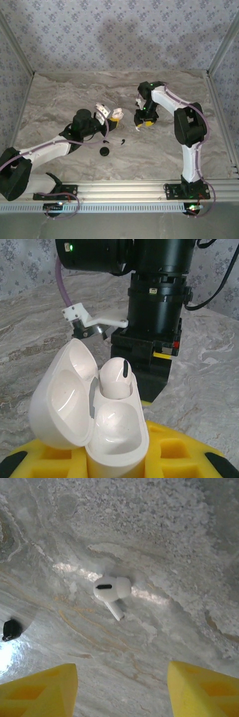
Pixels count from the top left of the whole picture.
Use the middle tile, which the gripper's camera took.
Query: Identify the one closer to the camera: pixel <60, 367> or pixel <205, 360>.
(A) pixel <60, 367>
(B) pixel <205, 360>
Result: (A) pixel <60, 367>
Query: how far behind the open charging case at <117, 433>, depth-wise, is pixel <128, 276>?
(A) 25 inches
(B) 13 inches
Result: (A) 25 inches
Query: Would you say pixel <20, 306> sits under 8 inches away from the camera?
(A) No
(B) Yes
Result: (A) No
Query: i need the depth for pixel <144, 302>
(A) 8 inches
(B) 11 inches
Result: (A) 8 inches
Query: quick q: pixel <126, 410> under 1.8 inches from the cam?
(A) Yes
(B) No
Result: (B) No
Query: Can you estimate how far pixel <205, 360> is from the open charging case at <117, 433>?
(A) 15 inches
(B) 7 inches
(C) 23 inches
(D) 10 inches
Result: (A) 15 inches
